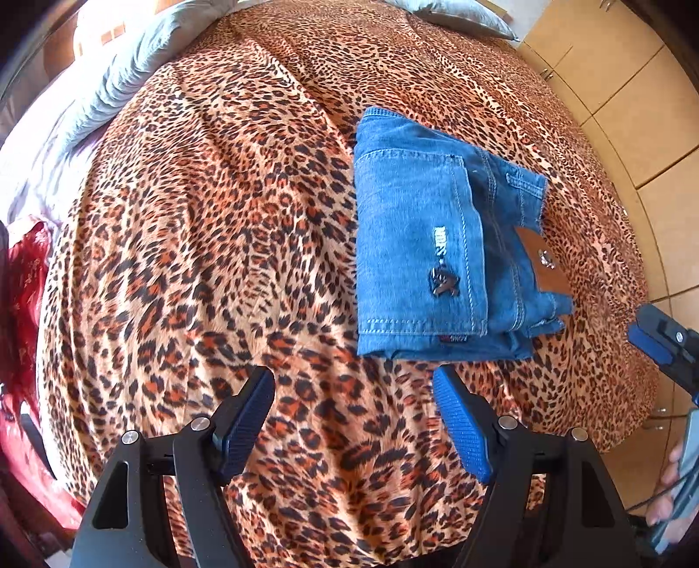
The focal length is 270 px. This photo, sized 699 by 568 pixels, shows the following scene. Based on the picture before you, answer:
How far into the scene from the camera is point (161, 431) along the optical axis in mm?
153

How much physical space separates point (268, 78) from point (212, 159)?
16.2 centimetres

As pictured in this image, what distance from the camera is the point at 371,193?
20.1 cm

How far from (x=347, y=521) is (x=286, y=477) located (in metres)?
0.062

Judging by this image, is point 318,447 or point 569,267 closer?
point 318,447

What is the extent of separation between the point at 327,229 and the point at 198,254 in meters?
0.112

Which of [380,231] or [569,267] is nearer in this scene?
[380,231]

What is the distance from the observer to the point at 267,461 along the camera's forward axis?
16.5 cm

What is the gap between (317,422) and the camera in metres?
0.179

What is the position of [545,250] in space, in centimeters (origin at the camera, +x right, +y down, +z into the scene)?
(19.8, -4.3, 21.9)

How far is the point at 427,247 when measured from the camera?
17.7 centimetres

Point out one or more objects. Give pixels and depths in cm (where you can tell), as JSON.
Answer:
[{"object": "leopard-print bedspread", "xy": [218, 218], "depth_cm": 21.0}, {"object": "blue jeans", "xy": [419, 244], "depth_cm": 17.8}, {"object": "tiled floor", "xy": [633, 109]}, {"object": "red cloth", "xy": [26, 306]}]

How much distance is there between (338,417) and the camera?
183mm

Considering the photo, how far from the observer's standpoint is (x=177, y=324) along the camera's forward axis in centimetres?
18.0

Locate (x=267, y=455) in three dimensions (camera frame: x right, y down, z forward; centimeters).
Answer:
(-6.2, 12.1, 16.6)

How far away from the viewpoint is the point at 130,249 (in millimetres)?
191

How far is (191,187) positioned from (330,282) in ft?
0.555

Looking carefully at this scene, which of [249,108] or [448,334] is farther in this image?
[249,108]
